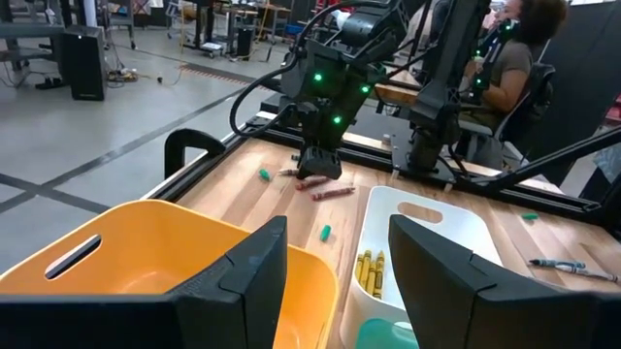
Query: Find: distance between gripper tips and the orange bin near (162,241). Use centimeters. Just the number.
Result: 24.4
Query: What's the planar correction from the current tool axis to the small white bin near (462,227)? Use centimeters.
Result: right: 17.5, then down: 13.6
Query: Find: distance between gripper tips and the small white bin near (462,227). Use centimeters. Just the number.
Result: 33.2
